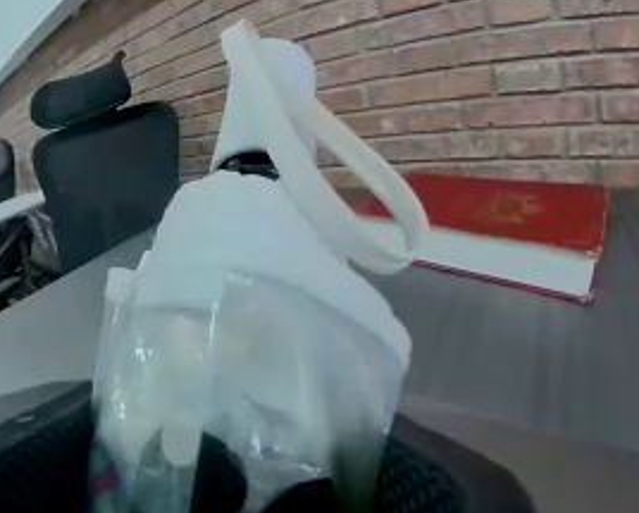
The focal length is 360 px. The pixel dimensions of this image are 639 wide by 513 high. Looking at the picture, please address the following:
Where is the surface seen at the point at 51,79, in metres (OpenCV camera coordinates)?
(-1.203, -0.809, 1.217)

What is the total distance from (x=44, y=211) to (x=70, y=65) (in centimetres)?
80.2

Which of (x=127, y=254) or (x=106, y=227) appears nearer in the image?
(x=127, y=254)

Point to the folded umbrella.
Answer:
[244,297]

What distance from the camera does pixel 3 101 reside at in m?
1.519

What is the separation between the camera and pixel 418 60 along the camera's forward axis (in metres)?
0.661

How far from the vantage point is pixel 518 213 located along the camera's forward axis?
39.8 cm

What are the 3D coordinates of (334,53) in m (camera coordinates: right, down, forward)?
(0.051, -0.432, 0.717)

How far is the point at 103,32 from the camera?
95.4 cm

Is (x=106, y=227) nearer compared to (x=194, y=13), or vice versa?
(x=194, y=13)

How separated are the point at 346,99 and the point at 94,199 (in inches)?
29.36

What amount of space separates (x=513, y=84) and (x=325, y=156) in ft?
1.409

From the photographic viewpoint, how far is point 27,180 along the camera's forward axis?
1804mm

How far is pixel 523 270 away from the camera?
36.1 centimetres

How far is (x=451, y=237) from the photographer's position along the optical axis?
39.8 centimetres

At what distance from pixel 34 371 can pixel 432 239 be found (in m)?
0.475

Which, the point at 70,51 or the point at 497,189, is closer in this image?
the point at 497,189

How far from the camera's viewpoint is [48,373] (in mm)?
316
